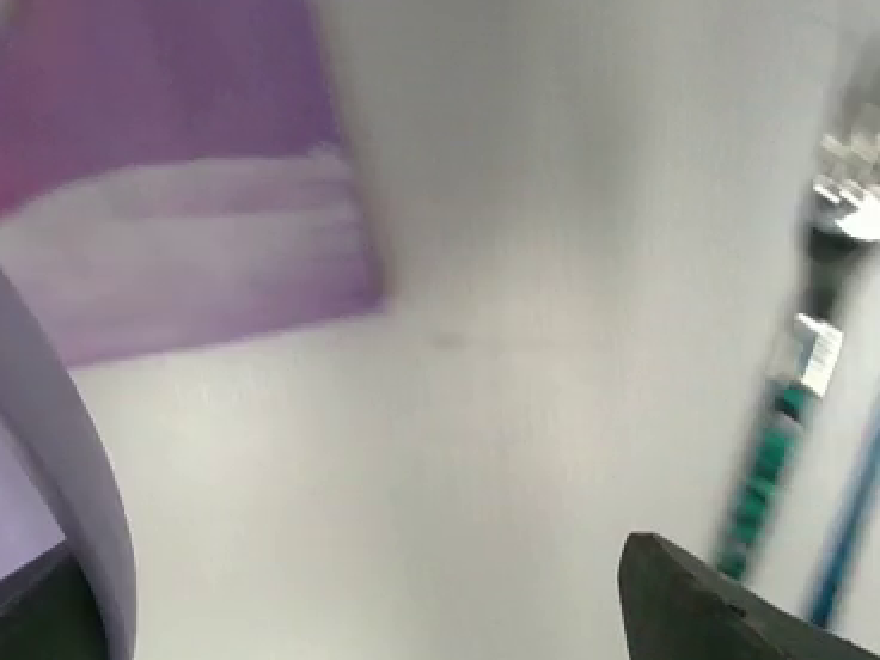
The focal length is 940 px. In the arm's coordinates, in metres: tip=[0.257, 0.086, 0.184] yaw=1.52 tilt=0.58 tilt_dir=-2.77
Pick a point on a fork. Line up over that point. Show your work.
Fork: at (807, 390)
Where the gripper would land: (525, 306)
Gap right in the image ≈ 0.090 m
Gap up in the image ≈ -0.021 m
Image right, in the arm's axes = (cos(yaw), sin(yaw)) = (cos(1.52), sin(1.52)) = (0.051, 0.999)
Image up, in the arm's axes = (-sin(yaw), cos(yaw)) = (-0.999, 0.051)
Move = gap right * image right + gap up * image up = 0.090 * (0.051, 0.999) + (-0.021) * (-0.999, 0.051) = (0.026, 0.089) m
New position = tip + move = (0.257, 0.086) + (0.026, 0.089) = (0.283, 0.175) m
Length of the move = sqrt(0.026^2 + 0.089^2) = 0.093 m
Lined up to begin with (within 0.02 m)? 0.093 >= 0.02, so no
